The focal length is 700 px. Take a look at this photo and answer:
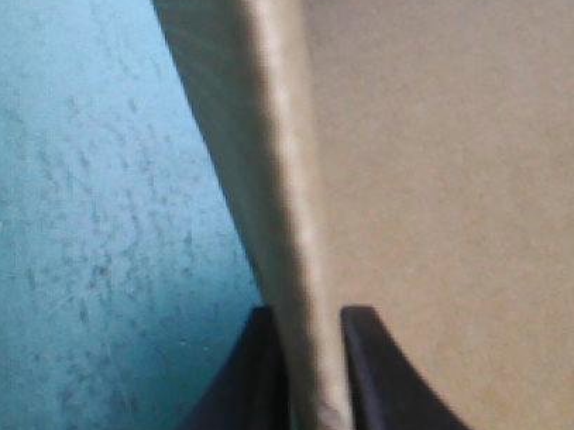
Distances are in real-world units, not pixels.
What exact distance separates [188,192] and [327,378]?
0.870 ft

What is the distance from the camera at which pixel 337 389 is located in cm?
8.6

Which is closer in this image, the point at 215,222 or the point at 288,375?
the point at 288,375

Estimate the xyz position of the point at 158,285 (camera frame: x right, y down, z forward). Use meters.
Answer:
(-0.058, 0.032, 0.322)

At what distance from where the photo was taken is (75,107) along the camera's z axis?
0.345 metres

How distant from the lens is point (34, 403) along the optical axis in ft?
0.959

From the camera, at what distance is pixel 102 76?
0.355 m

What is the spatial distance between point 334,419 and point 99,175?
26.9 centimetres

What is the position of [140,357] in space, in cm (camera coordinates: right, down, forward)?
(-6.3, 6.1, 30.9)

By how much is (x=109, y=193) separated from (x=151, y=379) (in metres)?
0.089

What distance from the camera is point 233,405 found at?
87mm

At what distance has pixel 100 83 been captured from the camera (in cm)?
35.3

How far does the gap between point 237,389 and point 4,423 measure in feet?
0.758

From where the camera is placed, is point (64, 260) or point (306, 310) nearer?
point (306, 310)

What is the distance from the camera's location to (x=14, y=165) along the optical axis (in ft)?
1.073

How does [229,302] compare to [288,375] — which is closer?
[288,375]

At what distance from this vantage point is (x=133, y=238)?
0.327 metres

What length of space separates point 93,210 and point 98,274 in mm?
31

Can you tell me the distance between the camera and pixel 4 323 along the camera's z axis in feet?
0.987

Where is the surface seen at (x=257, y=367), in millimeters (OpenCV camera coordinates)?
(-4, 20, 96)

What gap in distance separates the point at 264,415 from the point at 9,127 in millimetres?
287
